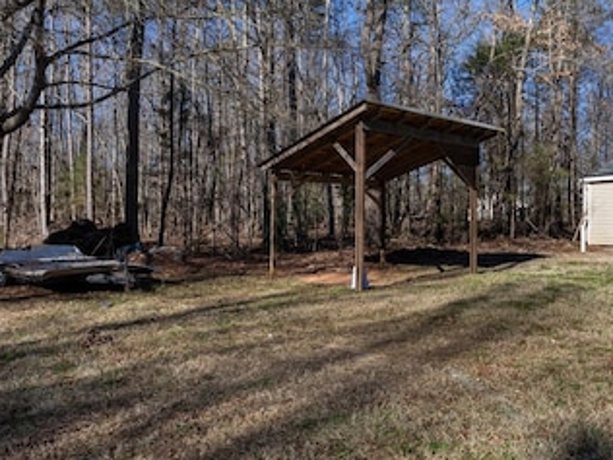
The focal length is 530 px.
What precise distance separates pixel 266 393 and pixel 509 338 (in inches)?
95.4

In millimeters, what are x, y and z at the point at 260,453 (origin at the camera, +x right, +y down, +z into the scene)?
(-199, 1131, 2822)

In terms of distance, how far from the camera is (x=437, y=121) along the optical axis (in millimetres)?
8583

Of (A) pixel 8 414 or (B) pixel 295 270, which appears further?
(B) pixel 295 270

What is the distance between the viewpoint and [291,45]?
9.43m

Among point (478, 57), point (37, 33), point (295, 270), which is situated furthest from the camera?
point (478, 57)

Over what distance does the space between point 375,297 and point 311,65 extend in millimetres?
11621

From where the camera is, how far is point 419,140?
29.1 feet

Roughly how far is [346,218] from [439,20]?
6.89 m

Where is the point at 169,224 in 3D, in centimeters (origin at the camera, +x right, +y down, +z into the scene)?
(-486, -24, 2150)

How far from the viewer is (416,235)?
17.5 m

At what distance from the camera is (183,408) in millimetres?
3540

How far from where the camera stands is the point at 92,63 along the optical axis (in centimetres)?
1903

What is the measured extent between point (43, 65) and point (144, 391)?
23.5 ft

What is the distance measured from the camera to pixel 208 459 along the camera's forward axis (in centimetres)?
281

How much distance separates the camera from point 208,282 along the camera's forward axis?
952 centimetres

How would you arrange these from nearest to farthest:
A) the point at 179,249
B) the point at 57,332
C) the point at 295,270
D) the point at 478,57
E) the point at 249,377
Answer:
the point at 249,377 < the point at 57,332 < the point at 295,270 < the point at 179,249 < the point at 478,57

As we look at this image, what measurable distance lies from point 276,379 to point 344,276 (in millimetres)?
5874

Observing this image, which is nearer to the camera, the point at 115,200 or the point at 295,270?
the point at 295,270

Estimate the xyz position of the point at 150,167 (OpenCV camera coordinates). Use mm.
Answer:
(-5821, -2469, 22555)

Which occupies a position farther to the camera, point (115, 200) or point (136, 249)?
point (115, 200)

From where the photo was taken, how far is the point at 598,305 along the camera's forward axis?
6.07 meters

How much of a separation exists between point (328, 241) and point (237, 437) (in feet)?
46.1
